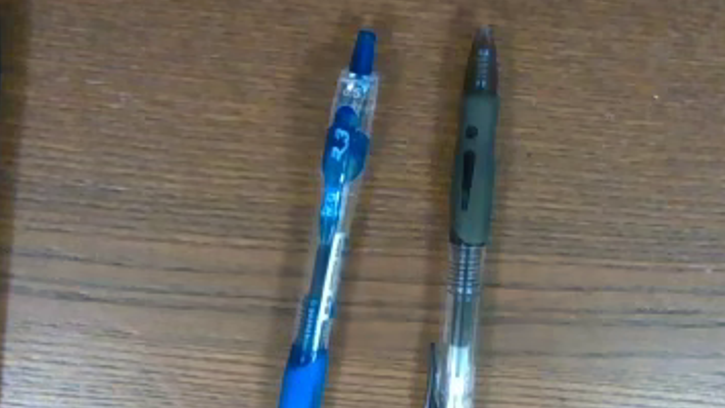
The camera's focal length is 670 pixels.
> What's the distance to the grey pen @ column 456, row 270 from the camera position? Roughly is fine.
183 mm
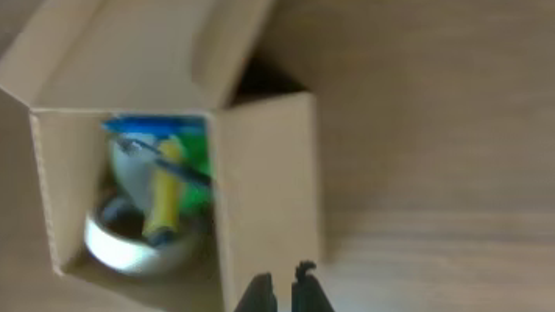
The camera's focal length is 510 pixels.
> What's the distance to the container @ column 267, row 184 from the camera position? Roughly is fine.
314 mm
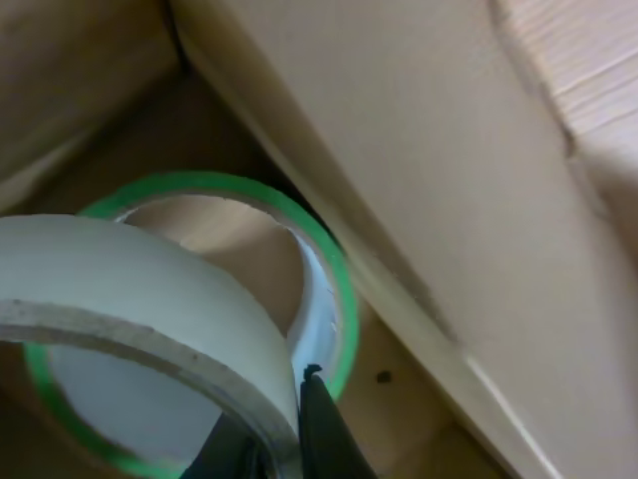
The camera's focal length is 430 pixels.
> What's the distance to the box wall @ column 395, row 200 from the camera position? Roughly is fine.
74 mm
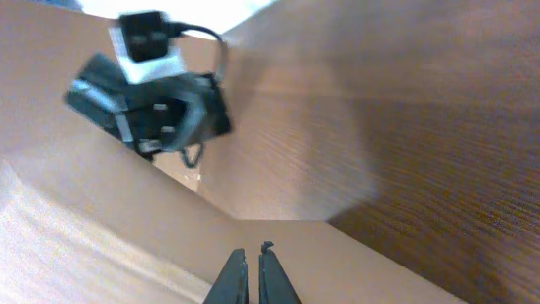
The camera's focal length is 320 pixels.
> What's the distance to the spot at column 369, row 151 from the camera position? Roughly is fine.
267 mm
